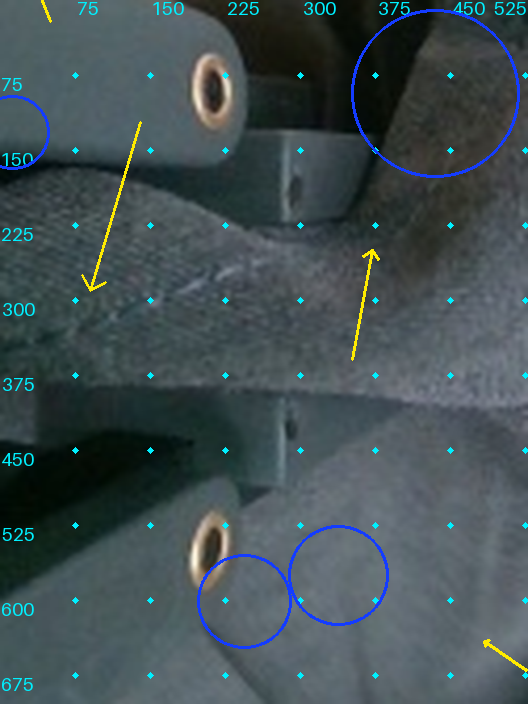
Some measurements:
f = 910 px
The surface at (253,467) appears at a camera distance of 9 cm.
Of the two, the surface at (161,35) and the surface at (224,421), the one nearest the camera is the surface at (161,35).
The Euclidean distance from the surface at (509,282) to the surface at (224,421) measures 3 cm.
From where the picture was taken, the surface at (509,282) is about 9 cm away.
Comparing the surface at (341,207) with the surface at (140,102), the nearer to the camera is the surface at (140,102).
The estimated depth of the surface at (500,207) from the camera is 9 cm.
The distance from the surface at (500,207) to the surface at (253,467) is 4 cm.
